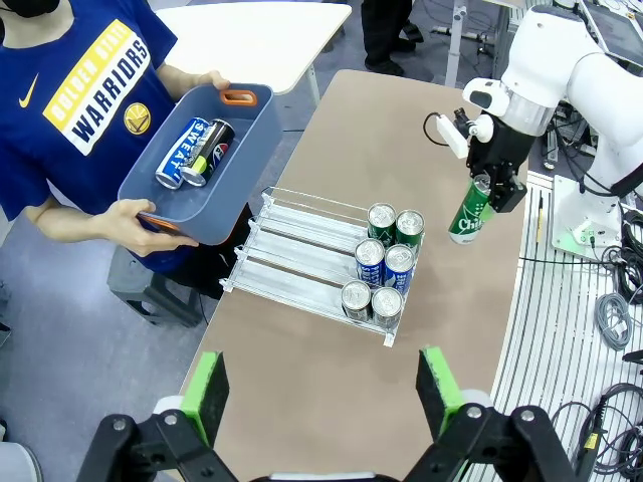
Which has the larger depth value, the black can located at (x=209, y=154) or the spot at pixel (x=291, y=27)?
the spot at pixel (x=291, y=27)

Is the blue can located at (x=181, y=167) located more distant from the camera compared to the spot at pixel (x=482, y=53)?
no

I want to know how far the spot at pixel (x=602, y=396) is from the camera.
~648 mm

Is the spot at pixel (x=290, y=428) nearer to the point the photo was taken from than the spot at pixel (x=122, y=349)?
yes

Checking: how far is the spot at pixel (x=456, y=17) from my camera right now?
~1424 mm

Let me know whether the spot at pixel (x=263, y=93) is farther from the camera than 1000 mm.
no

